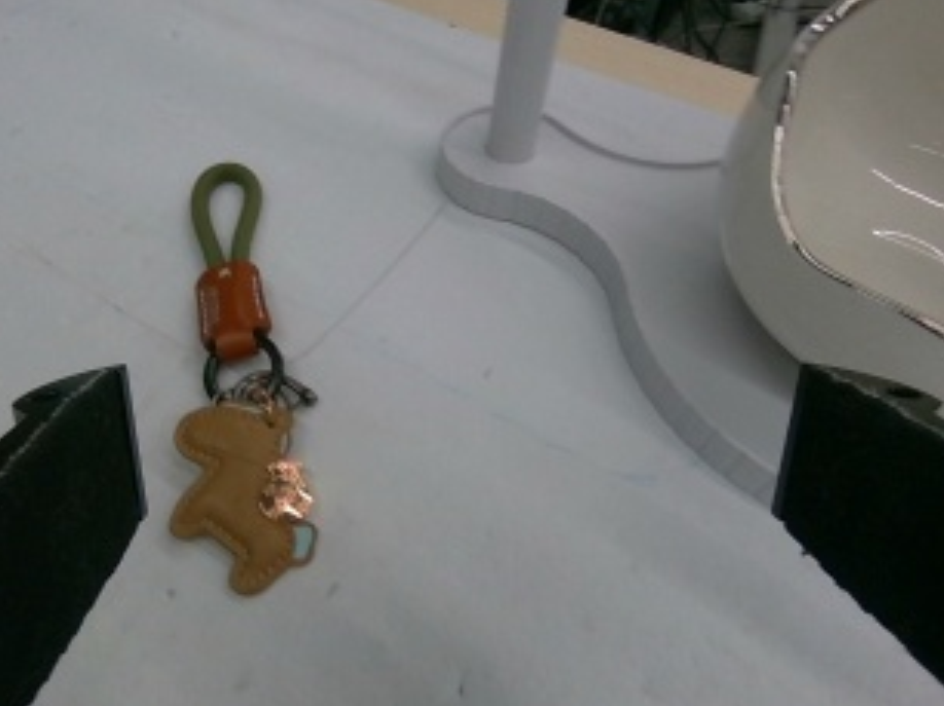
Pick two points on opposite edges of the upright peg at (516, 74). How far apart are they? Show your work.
Physical size ≈ 1.9 cm
Opposite edges: (496, 70), (547, 81)
Size in the image = √((547 - 496)² + (81 - 70)²) = 52 px
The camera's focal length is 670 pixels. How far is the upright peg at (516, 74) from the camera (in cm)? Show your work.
Depth = focal length × physical size / size in the image = 670 × 1.9 / 52 = 24.5 cm
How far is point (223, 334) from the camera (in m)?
0.22
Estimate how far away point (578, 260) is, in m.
0.26
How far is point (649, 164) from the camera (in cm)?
27.0
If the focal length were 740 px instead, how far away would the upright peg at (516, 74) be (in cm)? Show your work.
Depth = focal length × physical size / size in the image = 740 × 1.9 / 52 = 27.0 cm
